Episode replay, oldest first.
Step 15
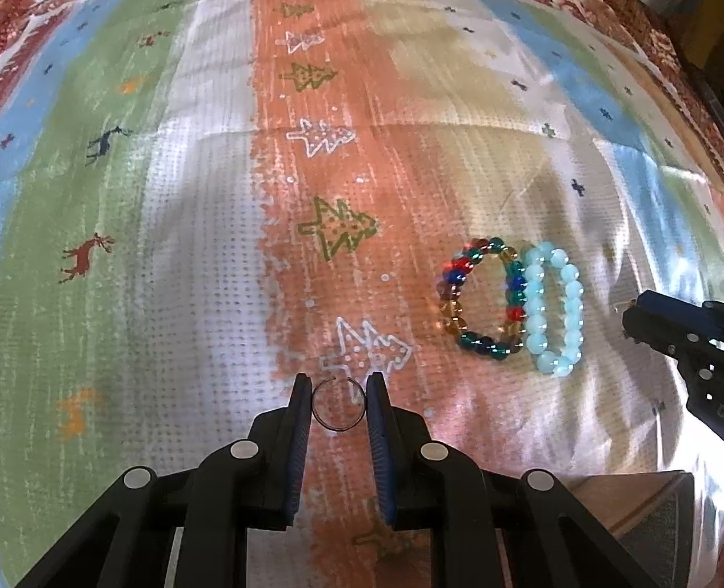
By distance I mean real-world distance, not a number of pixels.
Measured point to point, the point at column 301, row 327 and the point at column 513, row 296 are 12 centimetres apart.
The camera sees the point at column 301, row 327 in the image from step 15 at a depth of 15 centimetres.
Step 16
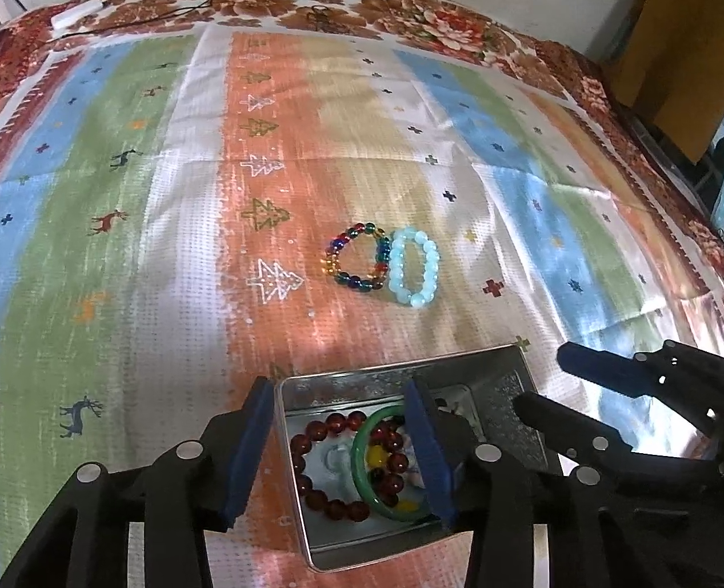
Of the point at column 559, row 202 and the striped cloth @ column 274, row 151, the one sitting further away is the point at column 559, row 202.
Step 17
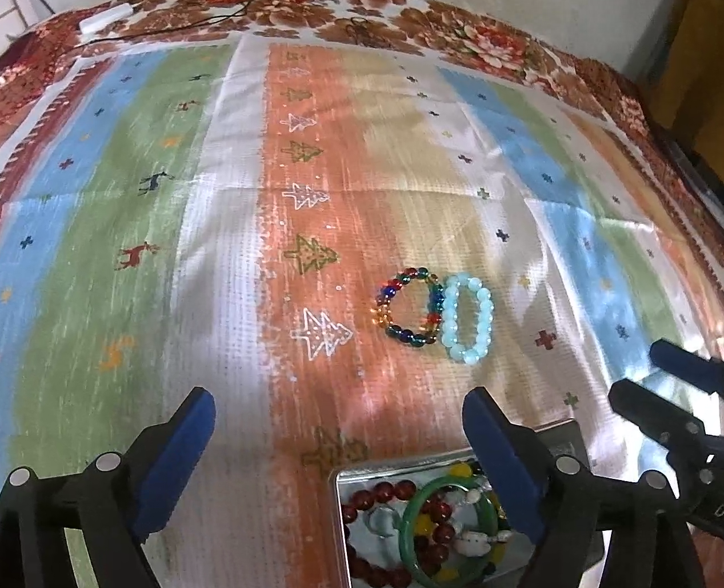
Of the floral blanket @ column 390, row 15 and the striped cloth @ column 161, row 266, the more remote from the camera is the floral blanket.
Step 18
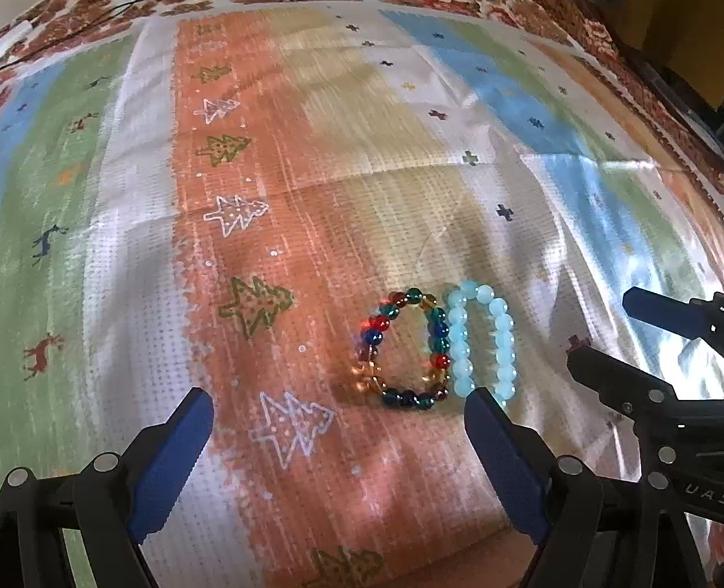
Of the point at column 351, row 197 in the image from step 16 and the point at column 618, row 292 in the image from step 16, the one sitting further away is the point at column 618, row 292 in the image from step 16.
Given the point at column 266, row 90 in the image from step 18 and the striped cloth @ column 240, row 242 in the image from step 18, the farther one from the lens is the point at column 266, row 90 in the image from step 18.
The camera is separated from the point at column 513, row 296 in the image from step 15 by 18 centimetres.
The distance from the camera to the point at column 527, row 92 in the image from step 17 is 65 centimetres.
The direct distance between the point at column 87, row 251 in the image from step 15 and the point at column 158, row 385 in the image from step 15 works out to 9 centimetres.
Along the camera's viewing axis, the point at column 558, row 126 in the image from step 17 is 58 centimetres out.
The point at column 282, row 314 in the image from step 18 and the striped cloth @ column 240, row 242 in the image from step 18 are 5 centimetres apart.
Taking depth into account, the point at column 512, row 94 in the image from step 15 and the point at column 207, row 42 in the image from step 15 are 27 centimetres apart.
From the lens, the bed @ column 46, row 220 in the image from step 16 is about 21 centimetres away.
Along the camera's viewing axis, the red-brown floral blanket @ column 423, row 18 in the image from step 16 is 70 centimetres out.
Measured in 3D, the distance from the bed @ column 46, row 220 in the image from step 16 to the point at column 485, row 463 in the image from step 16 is 36 centimetres.
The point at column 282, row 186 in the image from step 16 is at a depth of 31 centimetres.
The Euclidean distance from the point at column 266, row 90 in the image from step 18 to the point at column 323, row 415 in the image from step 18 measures 28 centimetres.
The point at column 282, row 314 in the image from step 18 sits 19 centimetres from the camera.
